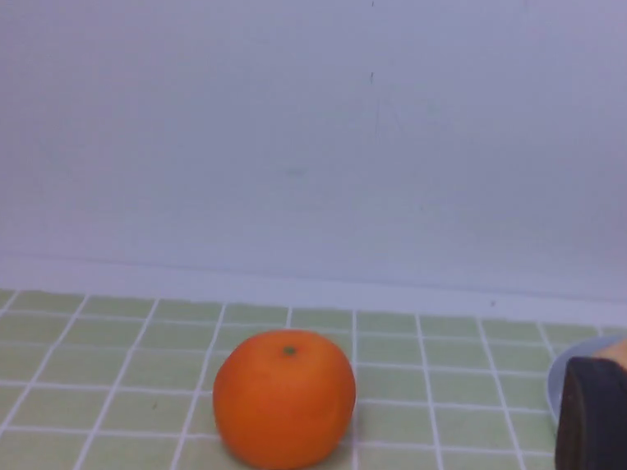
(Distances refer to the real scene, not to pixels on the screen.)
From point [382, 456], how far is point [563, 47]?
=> 317 millimetres
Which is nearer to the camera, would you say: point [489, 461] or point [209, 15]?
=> Point [489, 461]
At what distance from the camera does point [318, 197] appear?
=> 584 millimetres
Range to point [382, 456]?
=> 422 millimetres
